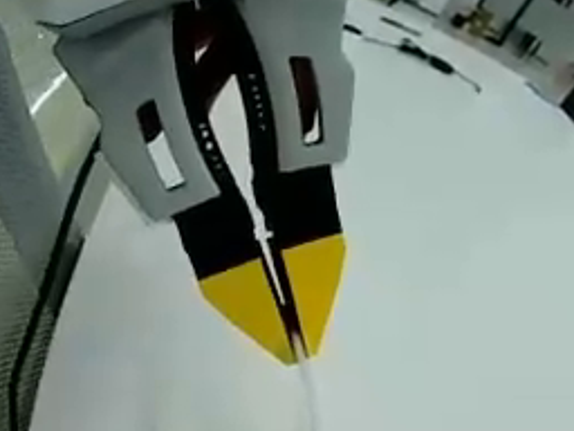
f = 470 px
Depth of the surface at [476, 389] from the viewer? Report lengths in millimetres. Answer in JSON.
Answer: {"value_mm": 307}
Say the depth of the surface at [539, 389]. Report lengths in millimetres. Answer in JSON.
Answer: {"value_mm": 331}
Calculate the distance from the surface at [476, 389] to the surface at [59, 331]. Report lengths in millimetres. Answer in JSON.
Answer: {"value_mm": 283}
Measure the surface at [142, 344] to the surface at [561, 378], straight line. Report lengths in millimetres. Answer in JSON.
Answer: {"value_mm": 351}
How far does the camera sit from the surface at [561, 378]? Report lengths in millimetres. Answer in JSON.
Answer: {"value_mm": 354}
Given 1000 millimeters, is the surface at [525, 173] nearer the camera than that? Answer in JSON.
Answer: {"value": true}
Tell me: the surface at [142, 344] or the surface at [393, 124], which is nearer the camera? Answer in JSON.
Answer: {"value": "surface at [142, 344]"}
Can you estimate how far the surface at [525, 173] is from the surface at [393, 124]? Report lengths in millimetres. Answer in JSON.
Answer: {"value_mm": 262}
